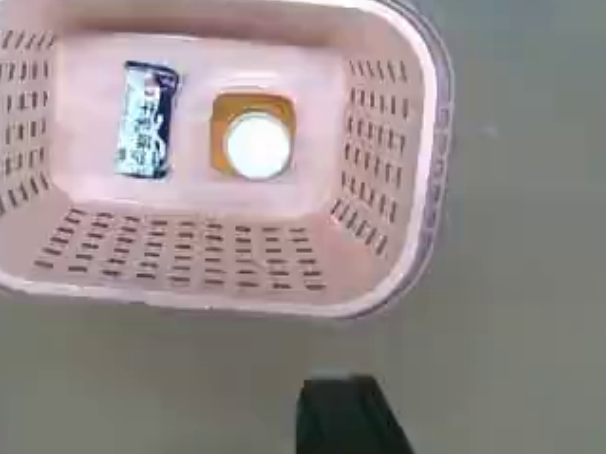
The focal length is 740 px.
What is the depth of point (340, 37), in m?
0.535
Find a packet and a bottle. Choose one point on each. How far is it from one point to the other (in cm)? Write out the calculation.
Packet: at (143, 118), depth ≈ 57.6 cm
Bottle: at (255, 145), depth ≈ 43.6 cm
Offset across the image ≈ 8.0 cm
Depth offset = 57.6 − 43.6 = 14.0 cm
Straight-line distance = √(offset across the image² + depth offset²) = √(8.0² + 14.0²) = 16.1 cm
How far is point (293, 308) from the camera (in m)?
0.449
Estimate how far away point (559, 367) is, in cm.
61.8
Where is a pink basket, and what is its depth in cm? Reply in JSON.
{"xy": [190, 266], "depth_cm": 50.2}
